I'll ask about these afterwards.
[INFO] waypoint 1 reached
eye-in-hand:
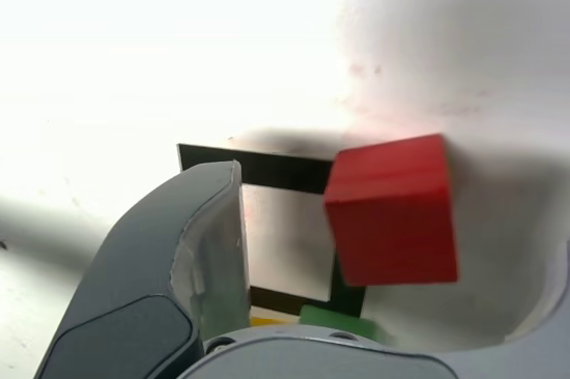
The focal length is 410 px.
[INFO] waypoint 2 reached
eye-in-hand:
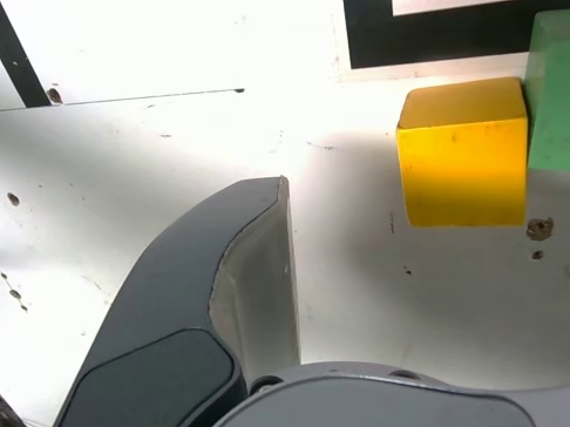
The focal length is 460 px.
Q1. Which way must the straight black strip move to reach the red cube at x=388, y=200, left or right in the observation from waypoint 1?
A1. right

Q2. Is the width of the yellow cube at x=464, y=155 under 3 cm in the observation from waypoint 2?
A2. nope

